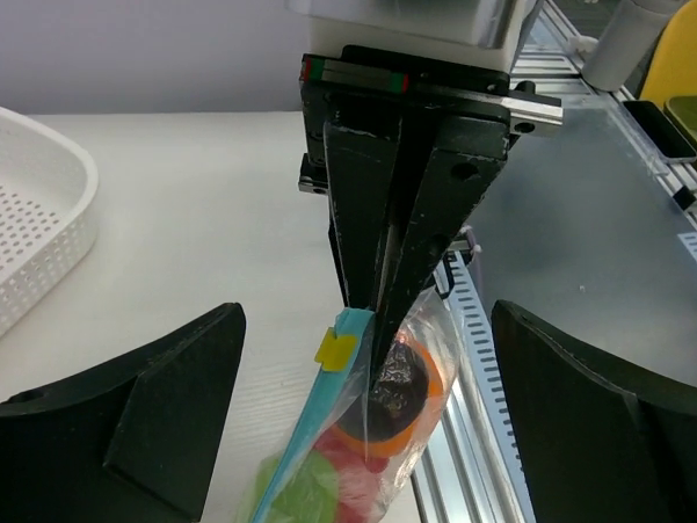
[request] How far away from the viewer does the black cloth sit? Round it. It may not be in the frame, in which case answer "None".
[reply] None
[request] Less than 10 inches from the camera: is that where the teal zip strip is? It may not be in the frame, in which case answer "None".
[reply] yep
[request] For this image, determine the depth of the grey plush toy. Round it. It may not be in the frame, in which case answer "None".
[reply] None
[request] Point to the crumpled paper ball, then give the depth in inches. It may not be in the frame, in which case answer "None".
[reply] None
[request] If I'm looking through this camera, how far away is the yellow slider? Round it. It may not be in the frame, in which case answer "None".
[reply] about 7 inches
